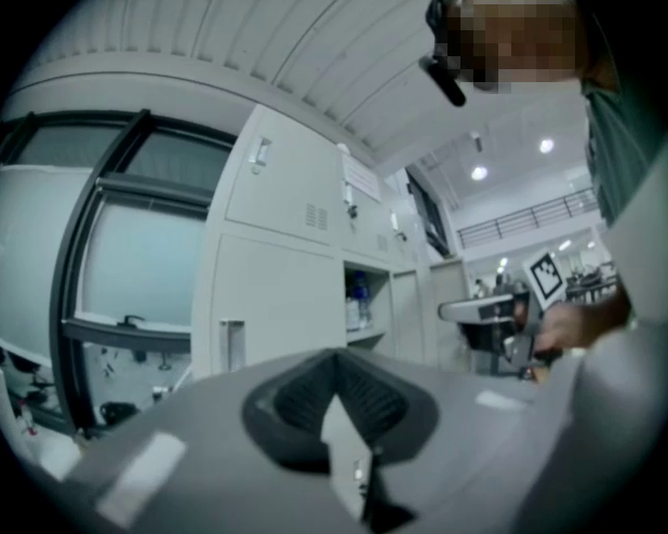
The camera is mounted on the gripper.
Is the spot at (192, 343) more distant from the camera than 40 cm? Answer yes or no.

No

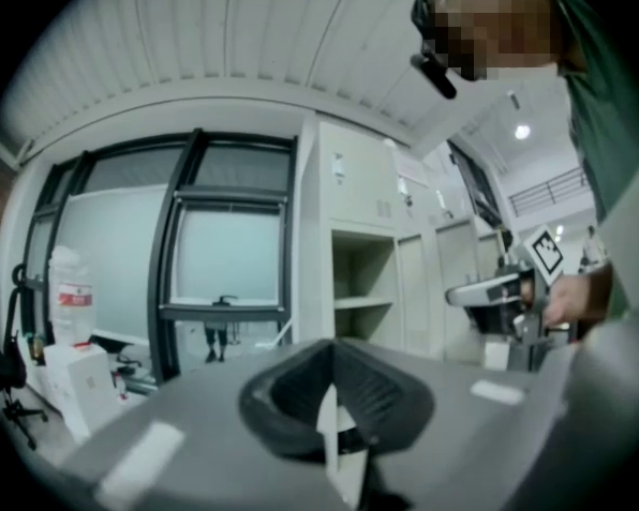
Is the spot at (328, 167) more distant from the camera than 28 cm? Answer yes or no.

Yes

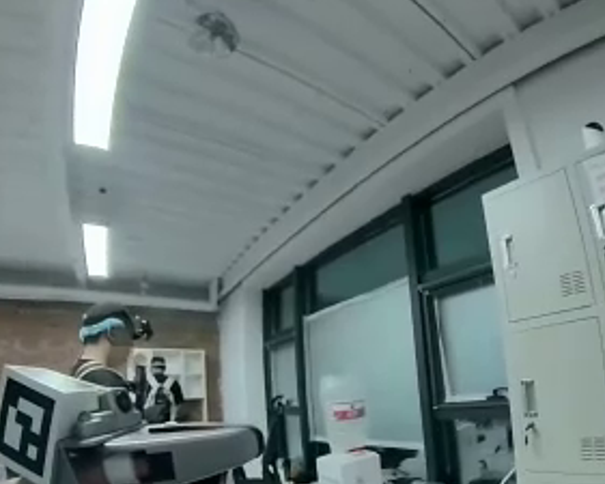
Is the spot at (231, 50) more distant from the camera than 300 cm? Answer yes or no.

No

